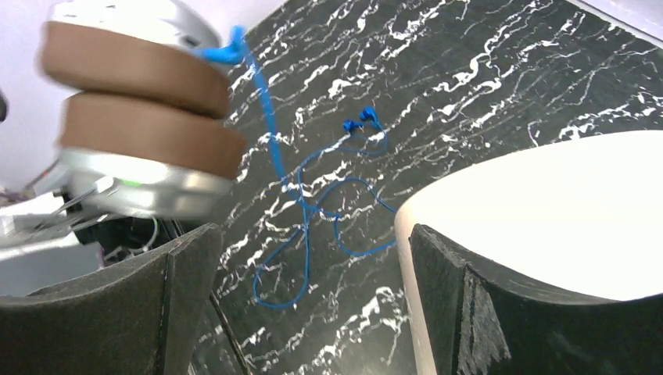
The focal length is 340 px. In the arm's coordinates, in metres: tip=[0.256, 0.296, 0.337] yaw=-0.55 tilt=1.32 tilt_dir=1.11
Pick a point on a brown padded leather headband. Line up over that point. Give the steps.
Brown padded leather headband: at (95, 58)
Going straight down, the gripper lands at: (399, 304)
Gap right in the picture: about -0.072 m
Gap up in the picture: about 0.059 m
Picture right, in the arm's axes = (cos(yaw), sin(yaw)) = (cos(-0.55), sin(-0.55)) = (0.853, -0.523)
Picture up, in the arm's axes = (-sin(yaw), cos(yaw)) = (0.523, 0.853)
Move = gap right * picture right + gap up * picture up = -0.072 * (0.853, -0.523) + 0.059 * (0.523, 0.853) = (-0.031, 0.088) m
New position = tip + move = (0.256, 0.296) + (-0.031, 0.088) = (0.225, 0.384) m
Distance to move = sqrt((-0.031)^2 + 0.088^2) = 0.093 m
Already lined up (within 0.02 m)? 0.093 >= 0.02, so no
